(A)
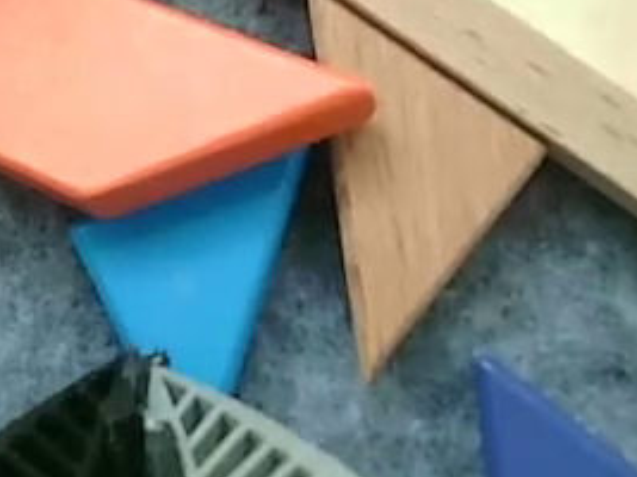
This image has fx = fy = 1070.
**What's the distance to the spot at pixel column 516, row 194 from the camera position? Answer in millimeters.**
approximately 131 mm

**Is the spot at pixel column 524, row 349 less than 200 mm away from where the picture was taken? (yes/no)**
yes

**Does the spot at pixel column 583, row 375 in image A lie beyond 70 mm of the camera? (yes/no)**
yes

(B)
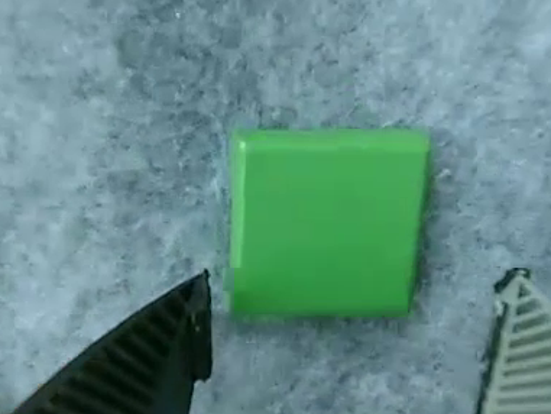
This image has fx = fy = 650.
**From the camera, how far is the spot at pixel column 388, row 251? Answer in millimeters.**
approximately 122 mm

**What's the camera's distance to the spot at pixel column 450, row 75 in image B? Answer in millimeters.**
approximately 120 mm

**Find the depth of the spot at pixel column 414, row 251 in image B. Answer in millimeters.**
approximately 122 mm

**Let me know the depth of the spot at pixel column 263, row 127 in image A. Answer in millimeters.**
approximately 115 mm

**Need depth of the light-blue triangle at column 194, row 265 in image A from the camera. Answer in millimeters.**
approximately 124 mm

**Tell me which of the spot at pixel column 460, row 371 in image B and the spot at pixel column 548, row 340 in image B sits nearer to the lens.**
the spot at pixel column 548, row 340 in image B

